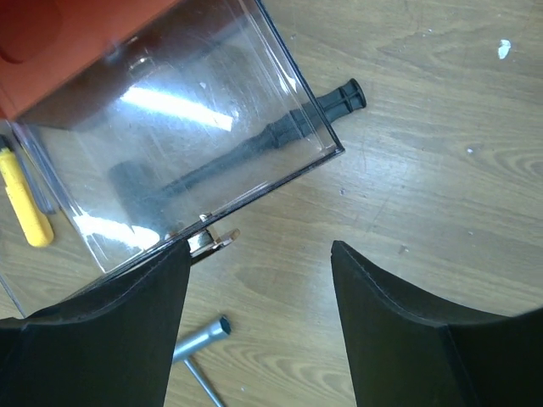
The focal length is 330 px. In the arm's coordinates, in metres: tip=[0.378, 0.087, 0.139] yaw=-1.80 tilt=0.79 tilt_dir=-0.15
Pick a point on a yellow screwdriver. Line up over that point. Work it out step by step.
Yellow screwdriver: at (35, 224)
Where the gripper would land: (279, 216)
Gap right in the image ~ -0.204 m
Gap up in the image ~ -0.005 m
Image right, in the arm's axes = (cos(yaw), sin(yaw)) = (cos(-1.80), sin(-1.80)) = (-0.227, -0.974)
Image up, in the arm's axes = (-sin(yaw), cos(yaw)) = (0.974, -0.227)
Move = gap right * image right + gap up * image up = -0.204 * (-0.227, -0.974) + (-0.005) * (0.974, -0.227) = (0.041, 0.200) m
New position = tip + move = (0.378, 0.087) + (0.041, 0.200) = (0.419, 0.287) m
Length of the move = sqrt(0.041**2 + 0.200**2) = 0.204 m
Lined up before moving (within 0.02 m)? 0.204 >= 0.02, so no
